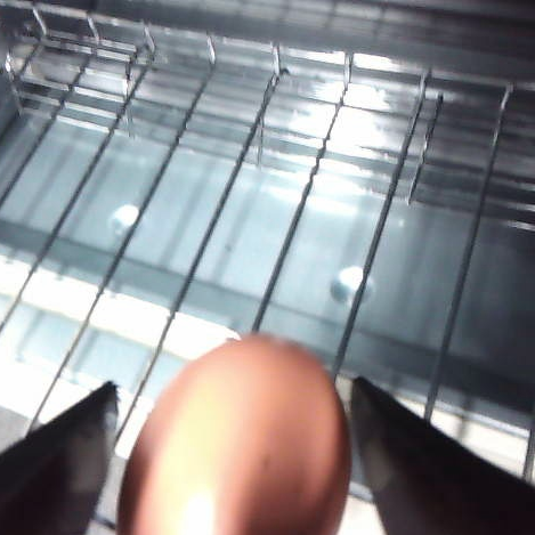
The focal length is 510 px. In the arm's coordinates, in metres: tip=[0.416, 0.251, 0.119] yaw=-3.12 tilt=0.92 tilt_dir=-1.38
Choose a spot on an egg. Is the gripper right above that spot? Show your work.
Egg: at (237, 450)
Spot straight below the gripper: (237, 395)
Gap right in the image ≈ 0.004 m
Gap up in the image ≈ -0.017 m
Image right, in the arm's axes = (cos(yaw), sin(yaw)) = (cos(-3.12), sin(-3.12)) = (-1.000, -0.022)
Image up, in the arm's axes = (-sin(yaw), cos(yaw)) = (0.022, -1.000)
Move = gap right * image right + gap up * image up = 0.004 * (-1.000, -0.022) + (-0.017) * (0.022, -1.000) = (-0.004, 0.017) m
Target = tip + move = (0.416, 0.251) + (-0.004, 0.017) = (0.412, 0.268) m
Distance to move = sqrt((-0.004)^2 + 0.017^2) = 0.017 m
Lined up (within 0.02 m)? 0.017 < 0.02, so yes
